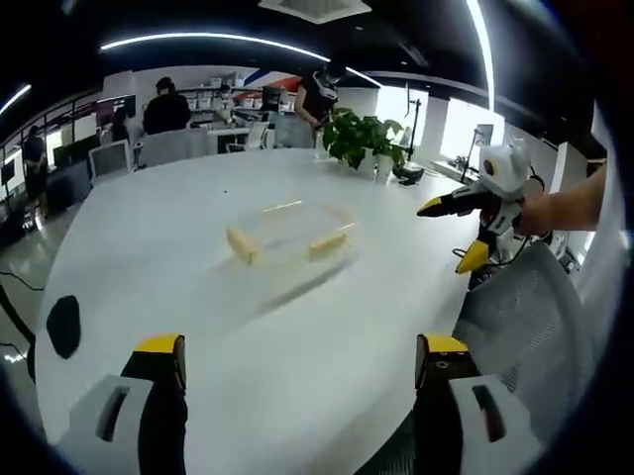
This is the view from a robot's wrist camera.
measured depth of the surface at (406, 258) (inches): 14.5
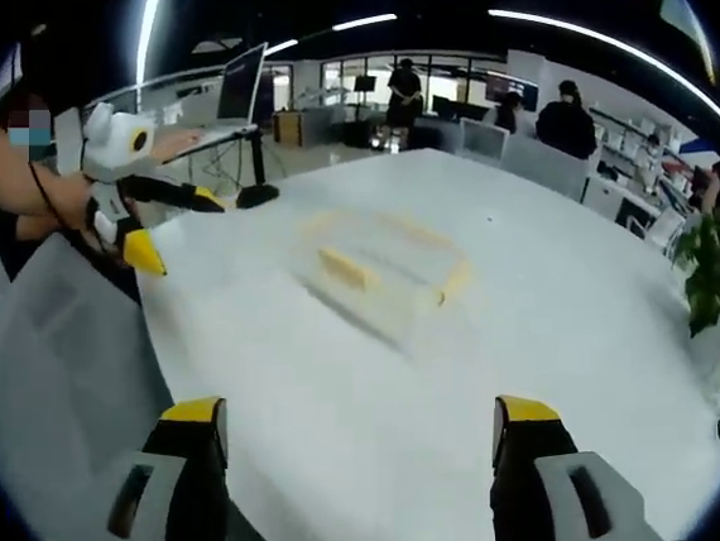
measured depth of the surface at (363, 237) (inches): 16.9
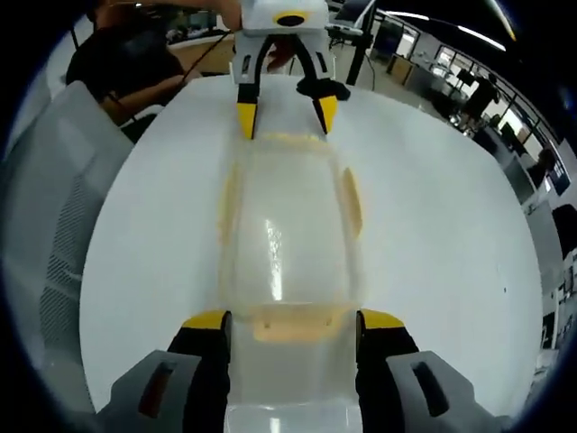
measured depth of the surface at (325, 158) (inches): 8.2
